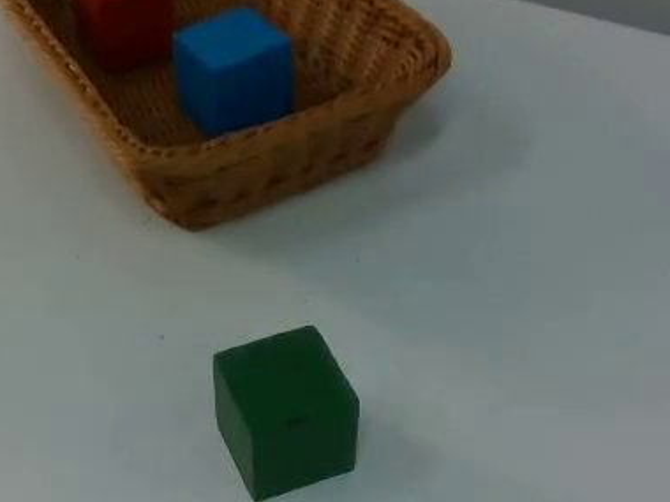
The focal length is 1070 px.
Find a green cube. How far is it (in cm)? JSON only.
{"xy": [288, 407], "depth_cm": 44.0}
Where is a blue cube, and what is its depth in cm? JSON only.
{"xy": [233, 64], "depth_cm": 58.4}
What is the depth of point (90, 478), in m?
0.48
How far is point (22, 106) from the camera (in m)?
0.68
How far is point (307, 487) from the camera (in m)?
0.47
